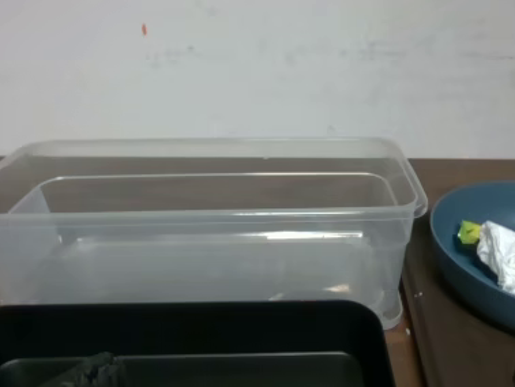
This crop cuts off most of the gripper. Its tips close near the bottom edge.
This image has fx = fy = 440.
Query: which way to nudge the arm for the black tray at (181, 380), left or right
Result: left
Query: Distance from the end of the fingers to the dish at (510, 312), please. Measure in millimetres. Number only.
Result: 264
Query: Teleop check — nudging the hand 330 millimeters forward, would it still be short of the tub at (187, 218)? Yes or no?
Result: No.
Query: Gripper pointing at the tub with under 50 millimeters of offset from its axis? Yes or no?
Result: No.
